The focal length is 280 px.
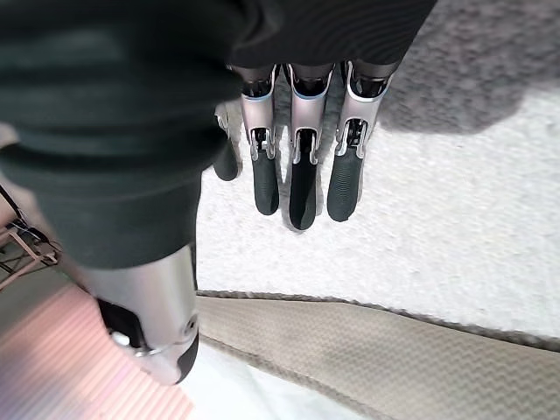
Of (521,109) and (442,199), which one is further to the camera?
(442,199)

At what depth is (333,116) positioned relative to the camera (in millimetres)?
128

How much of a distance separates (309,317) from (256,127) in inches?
5.37

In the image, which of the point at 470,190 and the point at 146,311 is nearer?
the point at 146,311

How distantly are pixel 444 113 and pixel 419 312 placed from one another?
0.108 m

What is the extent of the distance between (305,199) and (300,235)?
0.032 meters

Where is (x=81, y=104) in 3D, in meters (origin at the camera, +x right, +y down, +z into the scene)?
(-0.028, -0.017, 0.041)

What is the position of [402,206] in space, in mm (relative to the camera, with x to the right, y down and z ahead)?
(62, -7, 127)

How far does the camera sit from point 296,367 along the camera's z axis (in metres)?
0.191

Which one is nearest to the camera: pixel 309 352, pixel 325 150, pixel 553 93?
pixel 553 93

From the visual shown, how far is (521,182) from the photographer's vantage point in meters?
0.097

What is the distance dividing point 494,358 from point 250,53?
0.545 feet

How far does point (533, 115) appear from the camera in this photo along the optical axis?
0.085 m

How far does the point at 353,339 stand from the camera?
6.85 inches

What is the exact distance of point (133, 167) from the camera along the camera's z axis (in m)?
0.047

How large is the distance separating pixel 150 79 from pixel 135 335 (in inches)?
2.32

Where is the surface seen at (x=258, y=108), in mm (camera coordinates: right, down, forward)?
(-5, -51, 123)

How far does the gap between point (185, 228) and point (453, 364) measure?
0.500 feet

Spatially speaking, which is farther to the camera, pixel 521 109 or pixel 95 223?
pixel 521 109

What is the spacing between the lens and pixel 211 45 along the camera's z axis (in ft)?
0.156

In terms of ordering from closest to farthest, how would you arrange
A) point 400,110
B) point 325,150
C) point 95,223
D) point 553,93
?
1. point 95,223
2. point 553,93
3. point 400,110
4. point 325,150

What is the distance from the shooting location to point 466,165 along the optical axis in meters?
0.104

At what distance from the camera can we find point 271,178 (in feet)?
0.492
